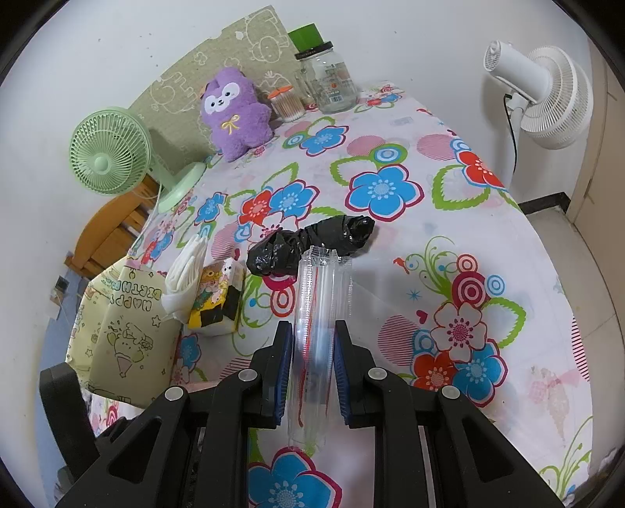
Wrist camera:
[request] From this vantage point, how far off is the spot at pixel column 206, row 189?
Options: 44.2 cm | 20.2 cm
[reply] 44.2 cm
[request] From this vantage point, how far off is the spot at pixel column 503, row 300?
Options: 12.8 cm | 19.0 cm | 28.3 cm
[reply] 12.8 cm
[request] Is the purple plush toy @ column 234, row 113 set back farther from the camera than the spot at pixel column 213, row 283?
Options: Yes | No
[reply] Yes
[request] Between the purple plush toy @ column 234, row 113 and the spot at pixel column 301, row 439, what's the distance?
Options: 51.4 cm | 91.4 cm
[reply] 51.4 cm
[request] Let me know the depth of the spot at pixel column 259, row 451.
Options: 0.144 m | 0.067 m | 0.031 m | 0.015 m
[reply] 0.144 m
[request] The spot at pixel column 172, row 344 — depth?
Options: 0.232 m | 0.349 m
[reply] 0.232 m
